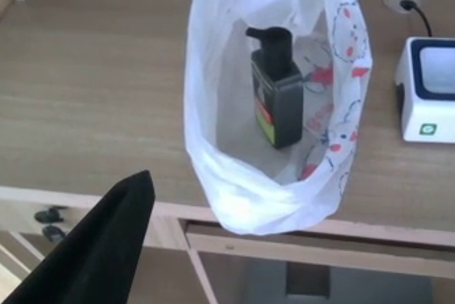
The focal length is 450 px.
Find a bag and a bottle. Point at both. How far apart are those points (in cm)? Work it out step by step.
Bag: pixel (274, 189), depth ~ 40.0 cm
Bottle: pixel (276, 78), depth ~ 45.0 cm
Offset in the image plane ~ 11.3 cm
Depth offset = 45.0 - 40.0 = 5.0 cm
Straight-line distance = sqrt(offset in the image plane**2 + depth offset**2) = sqrt(11.3**2 + 5.0**2) = 12.4 cm
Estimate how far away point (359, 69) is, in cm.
49.7
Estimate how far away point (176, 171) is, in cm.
51.1
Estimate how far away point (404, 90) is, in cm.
52.8
